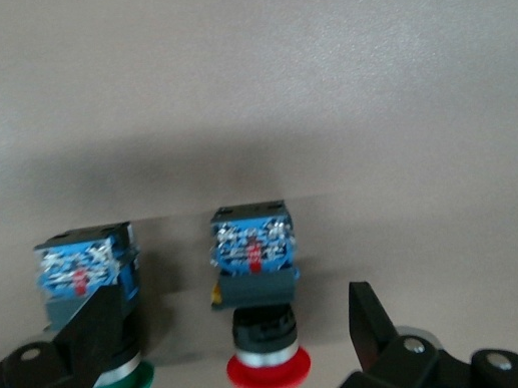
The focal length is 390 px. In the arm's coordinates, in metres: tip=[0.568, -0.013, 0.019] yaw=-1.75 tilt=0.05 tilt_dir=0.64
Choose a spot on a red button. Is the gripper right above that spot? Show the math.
Red button: pixel (261, 303)
Where the gripper would land: (236, 285)
Error right in the image ≈ 0.010 m
Error up in the image ≈ -0.007 m
Image right, in the arm's axes = (cos(yaw), sin(yaw)) = (cos(-1.75), sin(-1.75)) = (-0.178, -0.984)
Image up, in the arm's axes = (-sin(yaw), cos(yaw)) = (0.984, -0.178)
Move = error right × image right + error up × image up = 0.010 × (-0.178, -0.984) + (-0.007) × (0.984, -0.178) = (-0.009, -0.009) m
Target = tip + move = (0.568, -0.013) + (-0.009, -0.009) = (0.559, -0.022) m
Distance to move = √((-0.009)² + (-0.009)²) = 0.013 m
Lined up (within 0.02 m)? 0.013 < 0.02, so yes
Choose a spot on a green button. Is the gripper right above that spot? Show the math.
Green button: pixel (88, 283)
Where the gripper would land: (236, 285)
Error right in the image ≈ -0.064 m
Error up in the image ≈ 0.002 m
Image right, in the arm's axes = (cos(yaw), sin(yaw)) = (cos(-1.75), sin(-1.75)) = (-0.178, -0.984)
Image up, in the arm's axes = (-sin(yaw), cos(yaw)) = (0.984, -0.178)
Move = error right × image right + error up × image up = -0.064 × (-0.178, -0.984) + 0.002 × (0.984, -0.178) = (0.013, 0.063) m
Target = tip + move = (0.568, -0.013) + (0.013, 0.063) = (0.581, 0.050) m
Distance to move = √(0.013² + 0.063²) = 0.064 m
Lined up (within 0.02 m)? 0.064 ≥ 0.02, so no
